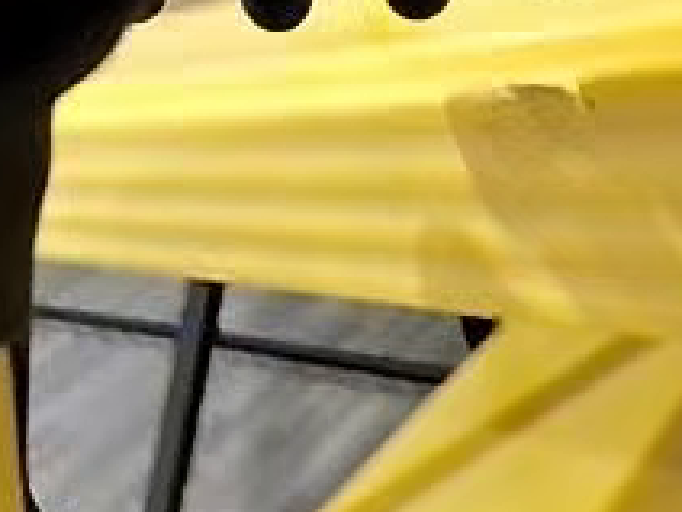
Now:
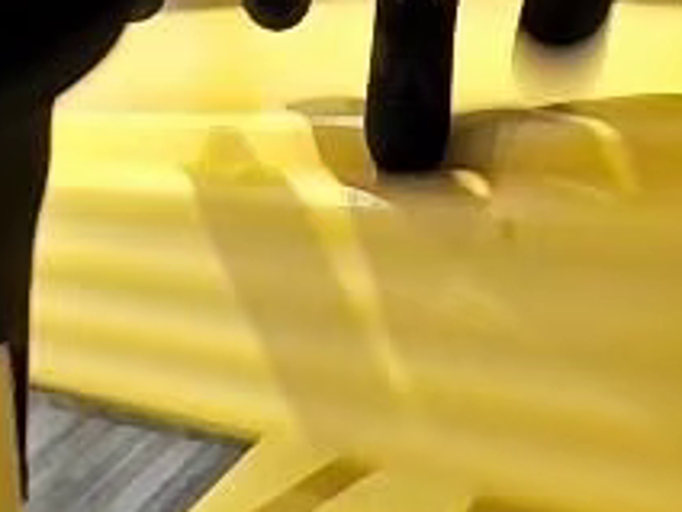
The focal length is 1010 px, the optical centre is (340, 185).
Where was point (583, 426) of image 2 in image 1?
[668, 265]
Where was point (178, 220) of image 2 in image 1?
[355, 132]
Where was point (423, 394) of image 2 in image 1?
[546, 253]
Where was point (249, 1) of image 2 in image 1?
on the gripper
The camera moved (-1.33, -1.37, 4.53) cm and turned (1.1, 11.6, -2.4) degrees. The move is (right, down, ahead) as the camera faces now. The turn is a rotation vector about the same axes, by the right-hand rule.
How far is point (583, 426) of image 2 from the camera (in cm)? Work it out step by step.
Match in image 1: (668, 265)
Lens distortion: small
Without the rotation = (668, 265) rotated by (-1.1, -11.6, 2.4) degrees = (450, 290)
Disparity in y = 290 - 426 = -136 px
Pixels from centre = 290 - 185 = 105 px
Depth = (focal length * move down - pixels from centre * move ahead) / disparity = (1010 * (-1.37) - 105 * 4.53) / (-136) = (-1383.7 - 475.65) / (-136) = -1859.35 / (-136) = 13.7 cm
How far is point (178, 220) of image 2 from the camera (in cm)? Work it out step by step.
Match in image 1: (355, 132)
Lens distortion: small
Without the rotation = (355, 132) rotated by (-1.1, -11.6, 2.4) degrees = (150, 147)
Disparity in y = 147 - 220 = -73 px
Pixels from centre = 147 - 185 = -38 px
Depth = (focal length * move down - pixels from centre * move ahead) / disparity = (1010 * (-1.37) - (-38) * 4.53) / (-73) = (-1383.7 - (-172.14)) / (-73) = -1211.56 / (-73) = 16.6 cm
